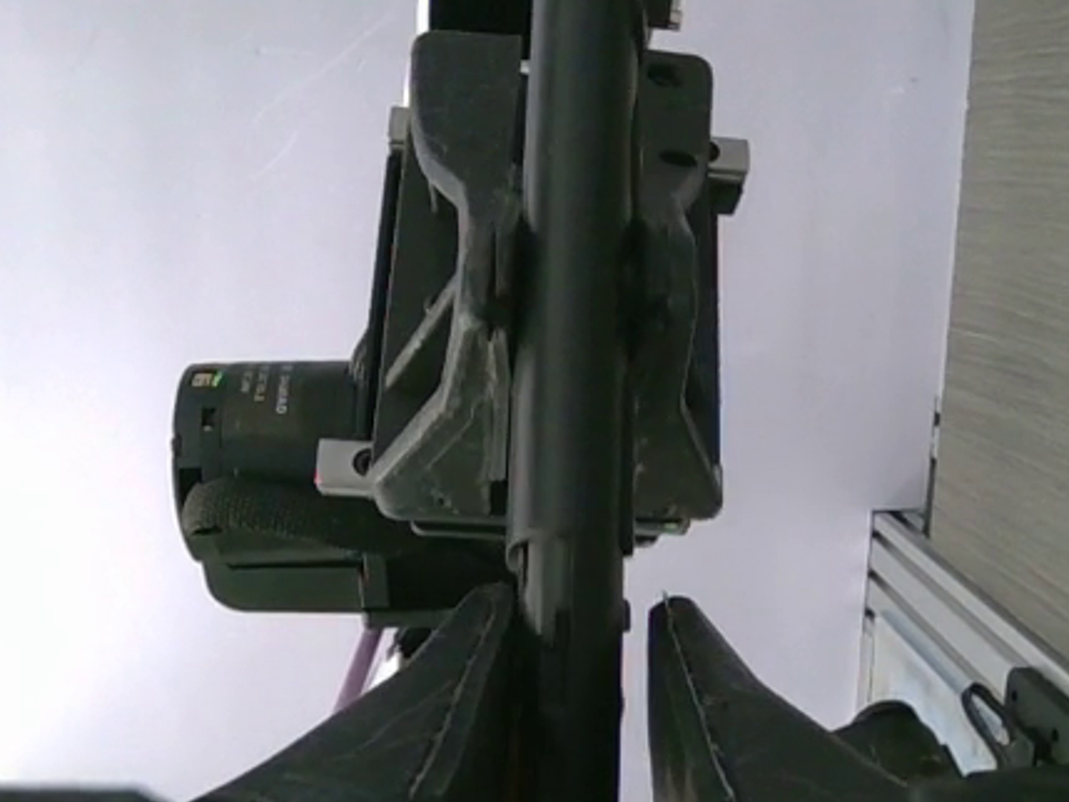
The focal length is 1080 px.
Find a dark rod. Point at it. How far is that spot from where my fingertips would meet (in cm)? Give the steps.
Where the fingertips would meet: at (581, 613), depth ≈ 14.9 cm
Dark rod: at (571, 526), depth ≈ 12.1 cm
Ahead = object depth - fingertip depth = 12.1 - 14.9 = -2.8 cm
Right of the fingertips ≈ -0.1 cm
Down from the fingertips ≈ -1.3 cm
Distance = sqrt(ahead^2 + right^2 + down^2) = sqrt((-2.8)^2 + (-0.1)^2 + (-1.3)^2) = 3.1 cm
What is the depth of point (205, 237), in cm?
64.6
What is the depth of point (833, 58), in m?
0.66
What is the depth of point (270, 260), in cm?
65.5
